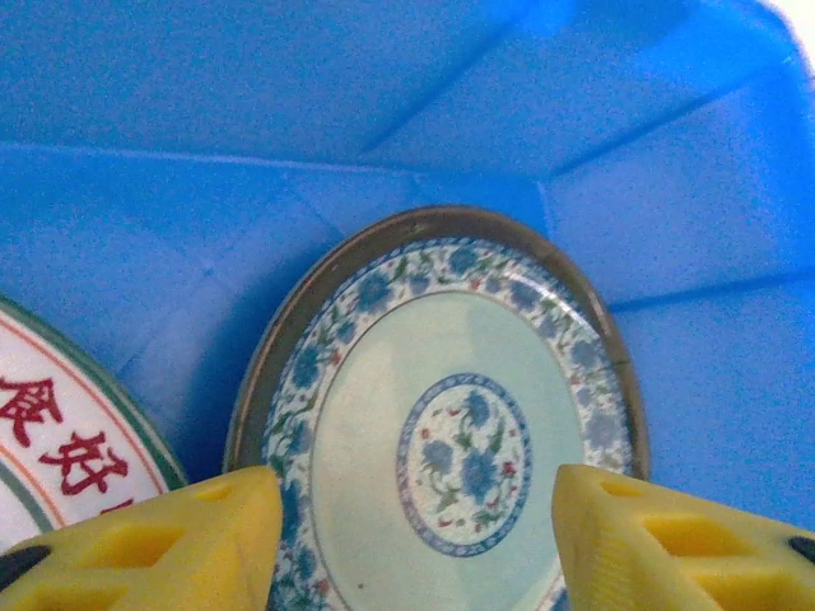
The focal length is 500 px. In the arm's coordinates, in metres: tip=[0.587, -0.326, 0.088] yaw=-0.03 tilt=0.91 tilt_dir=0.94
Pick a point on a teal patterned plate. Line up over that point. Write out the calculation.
Teal patterned plate: pixel (459, 434)
Going straight down, the gripper lands at: (327, 478)
Error right in the image ≈ 0.045 m
Error up in the image ≈ 0.010 m
Image right, in the arm's axes = (cos(yaw), sin(yaw)) = (cos(-0.03), sin(-0.03)) = (1.000, -0.030)
Image up, in the arm's axes = (-sin(yaw), cos(yaw)) = (0.030, 1.000)
Move = error right × image right + error up × image up = 0.045 × (1.000, -0.030) + 0.010 × (0.030, 1.000) = (0.045, 0.009) m
Goal = tip + move = (0.587, -0.326) + (0.045, 0.009) = (0.632, -0.317) m
Distance to move = √(0.045² + 0.009²) = 0.046 m
Lined up to begin with (within 0.02 m)? 0.046 ≥ 0.02, so no
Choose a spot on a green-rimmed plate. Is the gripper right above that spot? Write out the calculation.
Green-rimmed plate: pixel (57, 446)
Going straight down, the gripper lands at: (327, 478)
Error right in the image ≈ -0.056 m
Error up in the image ≈ 0.008 m
Image right, in the arm's axes = (cos(yaw), sin(yaw)) = (cos(-0.03), sin(-0.03)) = (1.000, -0.030)
Image up, in the arm's axes = (-sin(yaw), cos(yaw)) = (0.030, 1.000)
Move = error right × image right + error up × image up = -0.056 × (1.000, -0.030) + 0.008 × (0.030, 1.000) = (-0.056, 0.010) m
Goal = tip + move = (0.587, -0.326) + (-0.056, 0.010) = (0.531, -0.316) m
Distance to move = √((-0.056)² + 0.010²) = 0.057 m
Lined up (within 0.02 m)? 0.057 ≥ 0.02, so no
